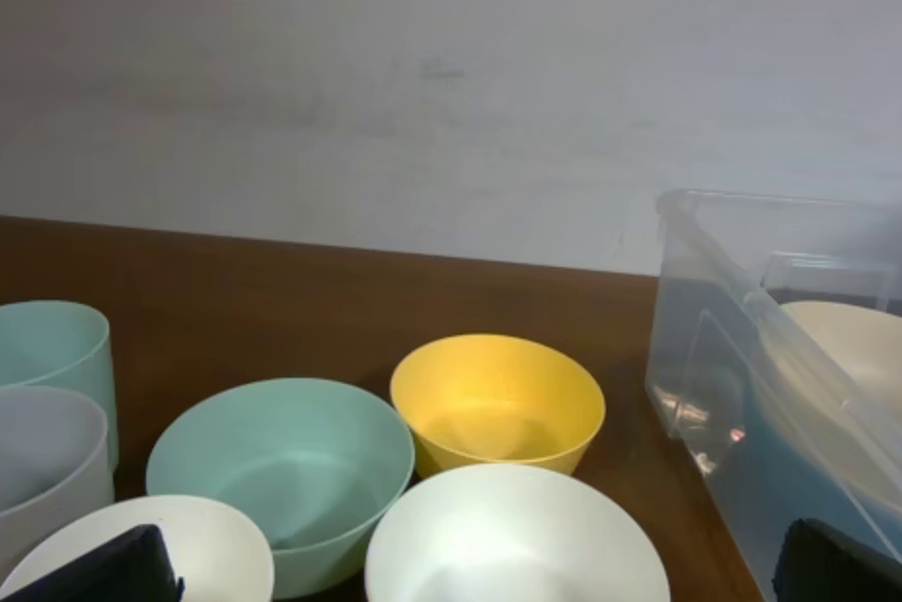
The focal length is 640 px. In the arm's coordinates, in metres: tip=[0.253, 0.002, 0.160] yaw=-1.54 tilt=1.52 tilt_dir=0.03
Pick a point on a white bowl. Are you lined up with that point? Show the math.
White bowl: at (513, 567)
Spot straight below the gripper: below the picture
Offset right in the picture ≈ 0.029 m
Offset up in the picture ≈ 0.137 m
Picture right, in the arm's axes = (cos(yaw), sin(yaw)) = (cos(-1.54), sin(-1.54)) = (0.031, -1.000)
Picture up, in the arm's axes = (-sin(yaw), cos(yaw)) = (1.000, 0.031)
Move = offset right × picture right + offset up × picture up = 0.029 × (0.031, -1.000) + 0.137 × (1.000, 0.031) = (0.138, -0.025) m
New position = tip + move = (0.253, 0.002) + (0.138, -0.025) = (0.391, -0.023) m
Distance to move = √(0.138² + (-0.025)²) = 0.140 m
Lined up (within 0.02 m)? 0.140 ≥ 0.02, so no
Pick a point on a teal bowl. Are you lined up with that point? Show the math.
Teal bowl: at (293, 449)
Spot straight below the gripper: below the picture
Offset right in the picture ≈ -0.091 m
Offset up in the picture ≈ 0.205 m
Picture right, in the arm's axes = (cos(yaw), sin(yaw)) = (cos(-1.54), sin(-1.54)) = (0.031, -1.000)
Picture up, in the arm's axes = (-sin(yaw), cos(yaw)) = (1.000, 0.031)
Move = offset right × picture right + offset up × picture up = -0.091 × (0.031, -1.000) + 0.205 × (1.000, 0.031) = (0.202, 0.097) m
New position = tip + move = (0.253, 0.002) + (0.202, 0.097) = (0.455, 0.099) m
Distance to move = √(0.202² + 0.097²) = 0.224 m
Lined up (within 0.02 m)? 0.224 ≥ 0.02, so no
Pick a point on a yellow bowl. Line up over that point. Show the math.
Yellow bowl: at (495, 400)
Spot straight below the gripper: below the picture
Offset right in the picture ≈ 0.022 m
Offset up in the picture ≈ 0.269 m
Picture right, in the arm's axes = (cos(yaw), sin(yaw)) = (cos(-1.54), sin(-1.54)) = (0.031, -1.000)
Picture up, in the arm's axes = (-sin(yaw), cos(yaw)) = (1.000, 0.031)
Move = offset right × picture right + offset up × picture up = 0.022 × (0.031, -1.000) + 0.269 × (1.000, 0.031) = (0.270, -0.014) m
New position = tip + move = (0.253, 0.002) + (0.270, -0.014) = (0.523, -0.012) m
Distance to move = √(0.270² + (-0.014)²) = 0.270 m
Lined up already (within 0.02 m)? 0.270 ≥ 0.02, so no
